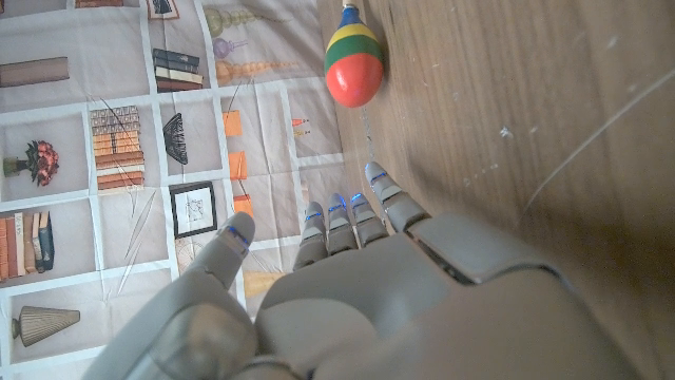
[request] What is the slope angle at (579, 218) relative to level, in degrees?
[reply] around 0 degrees
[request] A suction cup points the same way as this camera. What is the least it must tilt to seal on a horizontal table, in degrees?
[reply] around 84 degrees
